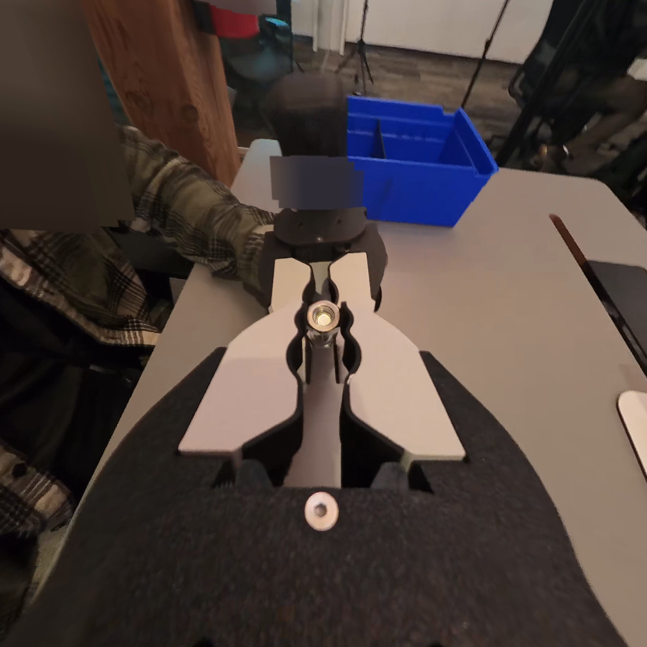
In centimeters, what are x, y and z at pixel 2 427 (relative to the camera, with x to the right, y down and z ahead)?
(-28.2, 9.2, 23.8)

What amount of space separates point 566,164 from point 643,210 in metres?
0.676

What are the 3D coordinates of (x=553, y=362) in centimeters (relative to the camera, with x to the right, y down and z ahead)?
(28.0, 4.8, 33.1)

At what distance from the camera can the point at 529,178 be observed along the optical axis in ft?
1.884

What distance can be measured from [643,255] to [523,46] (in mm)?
5124

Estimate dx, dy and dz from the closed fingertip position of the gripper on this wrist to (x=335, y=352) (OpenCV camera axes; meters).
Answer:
(0.007, 0.026, 0.018)

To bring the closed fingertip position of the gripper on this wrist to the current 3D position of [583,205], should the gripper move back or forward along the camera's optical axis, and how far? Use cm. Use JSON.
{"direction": "forward", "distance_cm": 38.6}

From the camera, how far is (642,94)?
1.592 meters

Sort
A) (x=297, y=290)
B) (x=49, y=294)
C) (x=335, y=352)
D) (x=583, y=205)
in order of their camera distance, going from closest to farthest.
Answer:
(x=335, y=352)
(x=297, y=290)
(x=49, y=294)
(x=583, y=205)

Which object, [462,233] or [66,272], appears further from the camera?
[462,233]

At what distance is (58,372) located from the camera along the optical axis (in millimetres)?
279

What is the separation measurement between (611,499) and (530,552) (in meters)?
0.334

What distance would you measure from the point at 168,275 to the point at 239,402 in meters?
0.423

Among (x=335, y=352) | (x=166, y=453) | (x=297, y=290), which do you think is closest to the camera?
(x=166, y=453)

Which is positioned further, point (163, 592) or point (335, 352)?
point (335, 352)

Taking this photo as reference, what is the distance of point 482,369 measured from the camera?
31.8 cm

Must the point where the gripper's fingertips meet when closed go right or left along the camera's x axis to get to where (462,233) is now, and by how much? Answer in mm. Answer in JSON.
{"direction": "right", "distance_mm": 232}

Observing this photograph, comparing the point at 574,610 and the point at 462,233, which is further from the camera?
the point at 462,233

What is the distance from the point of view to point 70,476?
28.4 cm

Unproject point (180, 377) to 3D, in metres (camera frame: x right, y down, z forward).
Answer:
(-0.151, 0.057, 0.286)

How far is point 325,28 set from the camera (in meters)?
3.464

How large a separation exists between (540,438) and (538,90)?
1.198m

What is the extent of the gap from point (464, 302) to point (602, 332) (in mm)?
183

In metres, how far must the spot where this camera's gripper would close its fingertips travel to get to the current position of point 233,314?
0.221

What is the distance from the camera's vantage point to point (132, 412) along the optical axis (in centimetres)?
26.3

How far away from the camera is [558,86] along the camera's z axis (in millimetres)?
1608

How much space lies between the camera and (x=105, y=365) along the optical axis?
1.095ft
